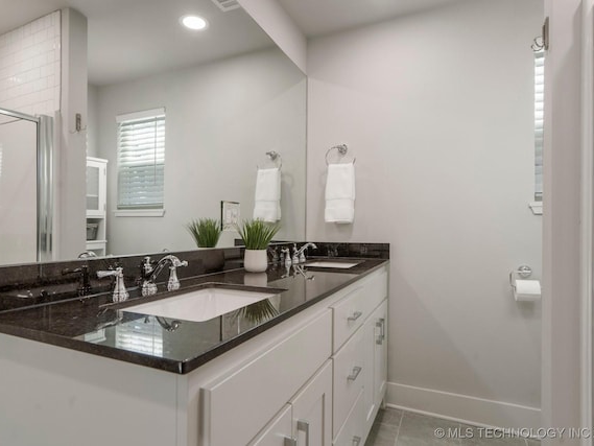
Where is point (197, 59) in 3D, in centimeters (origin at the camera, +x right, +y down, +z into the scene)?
(-45, -74, 159)

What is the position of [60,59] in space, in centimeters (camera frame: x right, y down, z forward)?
(-68, -47, 100)

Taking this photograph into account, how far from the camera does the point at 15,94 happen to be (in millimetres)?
906

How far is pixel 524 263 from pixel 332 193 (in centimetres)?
117

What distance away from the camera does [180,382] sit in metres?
0.60

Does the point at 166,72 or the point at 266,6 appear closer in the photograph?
the point at 166,72

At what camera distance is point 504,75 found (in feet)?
6.64

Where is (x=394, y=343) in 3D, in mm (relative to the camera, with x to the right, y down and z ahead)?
(619, 766, 2272)

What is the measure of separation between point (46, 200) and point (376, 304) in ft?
5.23

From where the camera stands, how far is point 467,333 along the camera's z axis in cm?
210

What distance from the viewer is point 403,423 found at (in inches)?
80.8

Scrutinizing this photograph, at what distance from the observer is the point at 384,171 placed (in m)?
2.31

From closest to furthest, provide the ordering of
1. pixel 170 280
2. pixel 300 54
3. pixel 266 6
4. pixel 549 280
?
pixel 549 280 < pixel 170 280 < pixel 266 6 < pixel 300 54

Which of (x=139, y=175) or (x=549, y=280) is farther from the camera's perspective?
(x=139, y=175)

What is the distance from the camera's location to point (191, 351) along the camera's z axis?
62 centimetres

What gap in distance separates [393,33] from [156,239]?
196cm

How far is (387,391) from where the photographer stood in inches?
88.8

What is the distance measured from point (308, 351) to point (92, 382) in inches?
22.2

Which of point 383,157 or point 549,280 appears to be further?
point 383,157

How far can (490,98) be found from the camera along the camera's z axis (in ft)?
6.76

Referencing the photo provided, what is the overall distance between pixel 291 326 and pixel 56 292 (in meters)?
0.67

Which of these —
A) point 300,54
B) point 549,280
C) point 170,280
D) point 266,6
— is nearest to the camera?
point 549,280

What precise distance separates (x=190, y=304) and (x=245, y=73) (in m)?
1.32
